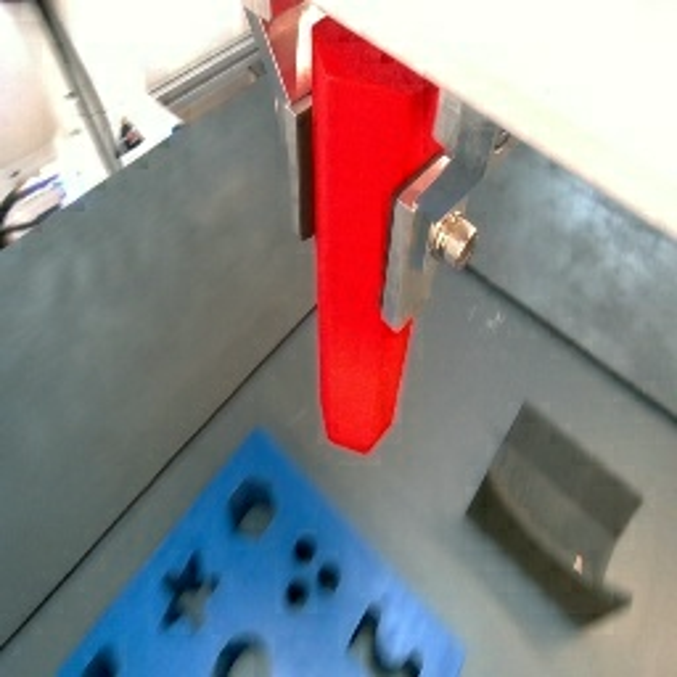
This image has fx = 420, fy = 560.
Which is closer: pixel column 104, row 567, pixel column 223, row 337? pixel column 104, row 567
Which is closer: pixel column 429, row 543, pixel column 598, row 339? pixel column 429, row 543
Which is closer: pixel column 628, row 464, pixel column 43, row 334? pixel column 43, row 334
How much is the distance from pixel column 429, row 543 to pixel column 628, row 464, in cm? 22.7
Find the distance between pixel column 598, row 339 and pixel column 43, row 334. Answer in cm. 58.2
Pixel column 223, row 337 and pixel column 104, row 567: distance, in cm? 20.2
